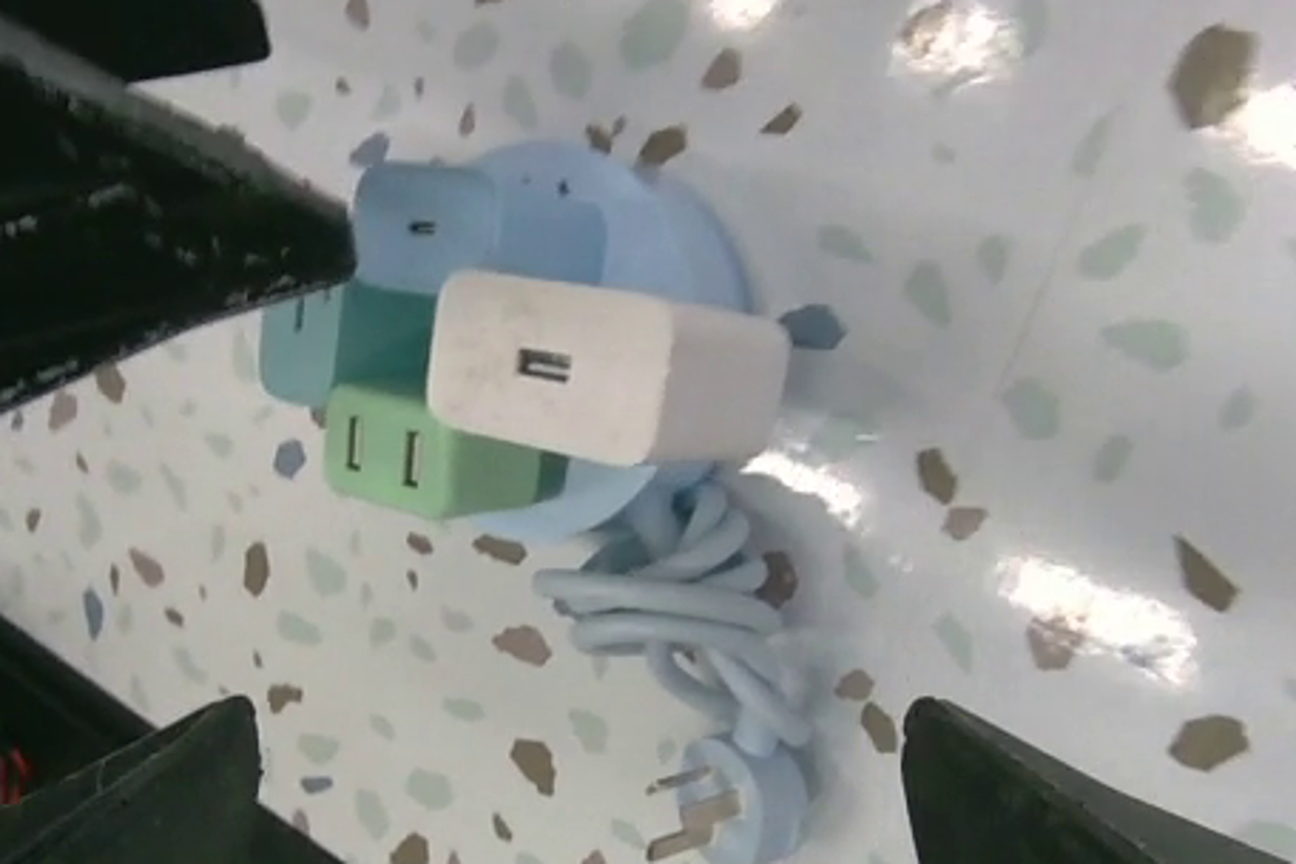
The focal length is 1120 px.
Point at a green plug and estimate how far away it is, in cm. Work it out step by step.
Pixel: (390, 456)
Opposite edges: (329, 426), (556, 491)
Size in the image = sqrt((556 - 329)**2 + (491 - 426)**2) = 236 px
Real size ~ 5.6 cm
Distance = focal length * real size / size in the image = 1120 * 5.6 / 236 = 26.6 cm
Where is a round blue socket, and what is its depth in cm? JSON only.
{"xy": [669, 248], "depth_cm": 25.9}
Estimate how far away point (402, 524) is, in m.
0.36
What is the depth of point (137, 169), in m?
0.15
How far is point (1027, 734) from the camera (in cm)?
26.9
